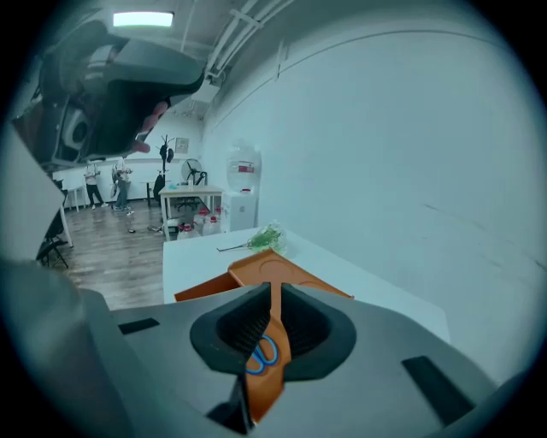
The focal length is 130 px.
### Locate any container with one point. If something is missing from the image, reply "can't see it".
column 257, row 268

